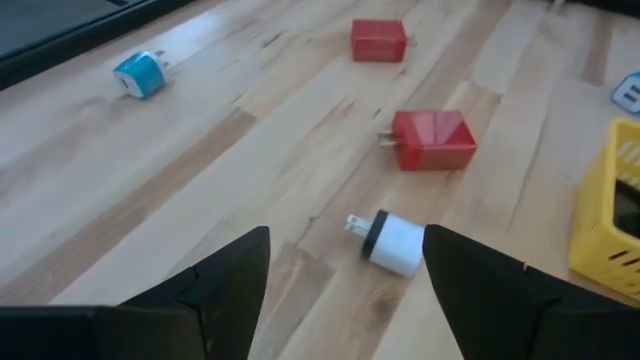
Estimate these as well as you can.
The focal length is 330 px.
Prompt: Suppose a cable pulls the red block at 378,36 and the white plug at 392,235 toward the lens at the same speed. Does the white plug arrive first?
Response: Yes

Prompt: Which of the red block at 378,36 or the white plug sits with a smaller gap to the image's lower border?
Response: The white plug

